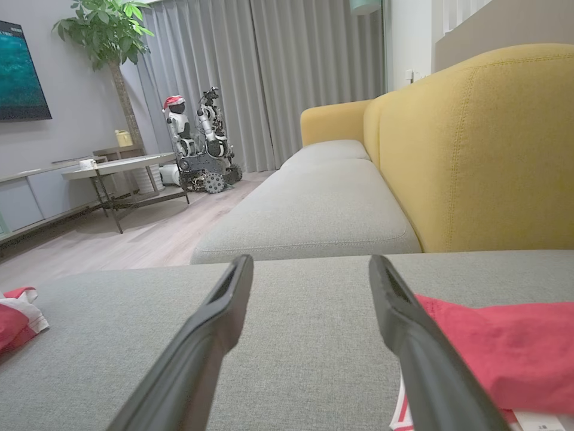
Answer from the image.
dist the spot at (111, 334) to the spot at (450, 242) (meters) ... 0.60
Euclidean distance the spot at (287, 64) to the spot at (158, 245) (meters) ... 2.66
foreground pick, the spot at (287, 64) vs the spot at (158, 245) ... spot at (158, 245)
